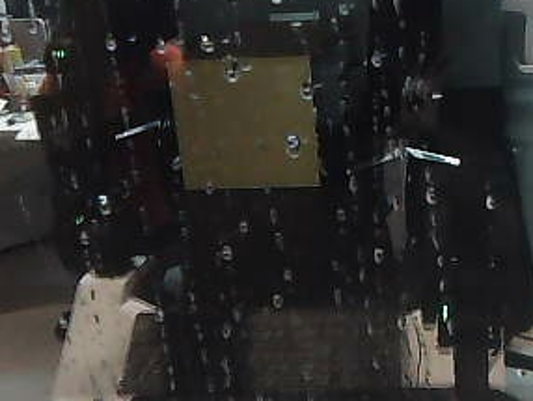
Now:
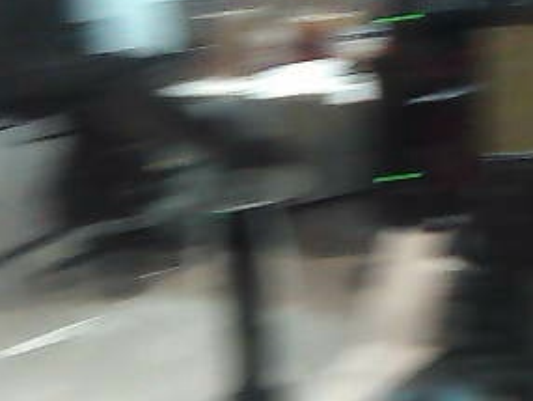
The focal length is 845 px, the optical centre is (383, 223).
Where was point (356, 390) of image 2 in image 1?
out of view
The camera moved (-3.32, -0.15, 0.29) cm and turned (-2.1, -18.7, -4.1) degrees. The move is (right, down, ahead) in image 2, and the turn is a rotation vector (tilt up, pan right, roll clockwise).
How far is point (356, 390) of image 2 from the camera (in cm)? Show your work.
In image 1: out of view, so can't triangulate
Depth ≈ 131.5 cm
